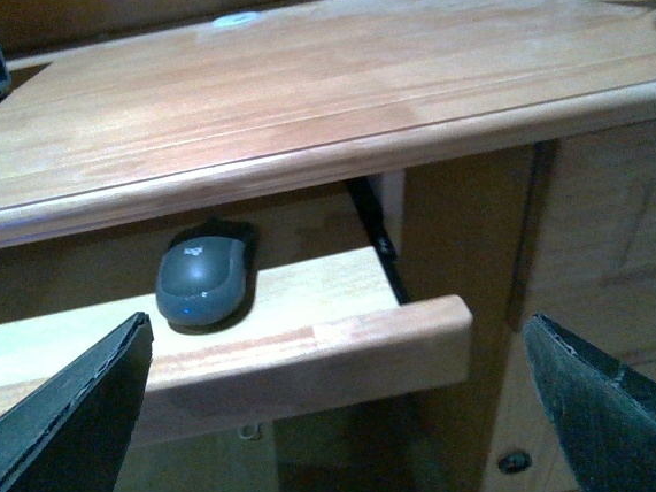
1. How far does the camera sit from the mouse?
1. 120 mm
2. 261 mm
2
